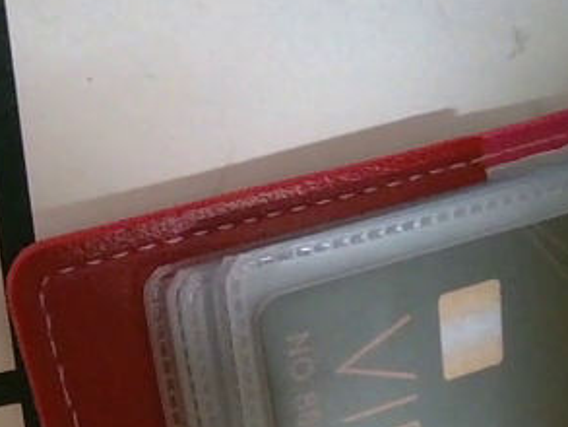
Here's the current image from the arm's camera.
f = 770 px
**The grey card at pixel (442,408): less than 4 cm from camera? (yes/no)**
No.

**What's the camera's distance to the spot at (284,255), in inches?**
Around 3.2 in.

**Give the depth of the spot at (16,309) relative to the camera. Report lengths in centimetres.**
Around 7.6 cm.

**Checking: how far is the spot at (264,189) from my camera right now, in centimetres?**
Around 8.8 cm.

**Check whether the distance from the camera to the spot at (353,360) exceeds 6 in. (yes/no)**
No.

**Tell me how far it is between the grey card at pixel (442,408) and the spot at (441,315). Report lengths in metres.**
Around 0.012 m.

